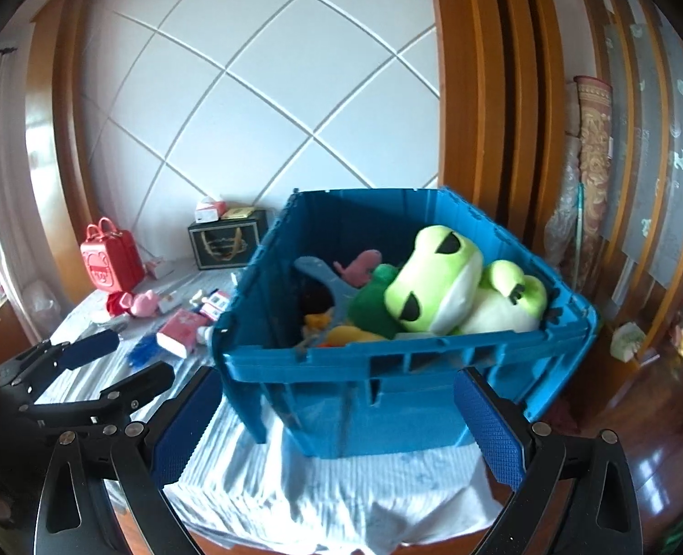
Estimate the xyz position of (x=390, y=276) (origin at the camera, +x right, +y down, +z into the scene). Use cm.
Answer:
(6.9, -0.1, 38.9)

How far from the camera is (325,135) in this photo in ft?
2.887

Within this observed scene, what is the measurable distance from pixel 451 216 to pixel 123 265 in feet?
3.527

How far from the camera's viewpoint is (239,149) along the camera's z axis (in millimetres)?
891

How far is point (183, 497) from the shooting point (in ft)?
1.127

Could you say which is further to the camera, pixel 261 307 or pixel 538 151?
pixel 538 151

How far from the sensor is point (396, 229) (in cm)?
74.6

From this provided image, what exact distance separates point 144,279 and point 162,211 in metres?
0.293

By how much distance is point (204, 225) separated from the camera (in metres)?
0.896

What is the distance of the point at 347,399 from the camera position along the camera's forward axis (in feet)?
0.879

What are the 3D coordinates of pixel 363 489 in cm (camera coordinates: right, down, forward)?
(3.6, 32.9, 34.5)

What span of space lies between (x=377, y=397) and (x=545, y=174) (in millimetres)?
1009

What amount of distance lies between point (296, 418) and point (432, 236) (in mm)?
267

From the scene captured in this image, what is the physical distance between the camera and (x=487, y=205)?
848 millimetres

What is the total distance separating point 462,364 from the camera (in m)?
0.233

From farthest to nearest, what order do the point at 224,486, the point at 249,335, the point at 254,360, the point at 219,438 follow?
1. the point at 219,438
2. the point at 224,486
3. the point at 249,335
4. the point at 254,360

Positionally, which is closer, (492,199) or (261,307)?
(261,307)

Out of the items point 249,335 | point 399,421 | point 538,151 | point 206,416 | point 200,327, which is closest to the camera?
point 206,416

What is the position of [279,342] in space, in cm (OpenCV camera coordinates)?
(-8.7, 9.0, 37.7)

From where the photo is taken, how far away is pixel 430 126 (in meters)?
0.855

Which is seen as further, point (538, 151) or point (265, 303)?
point (538, 151)

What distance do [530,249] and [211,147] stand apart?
1.284 metres

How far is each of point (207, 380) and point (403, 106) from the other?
99.8 cm
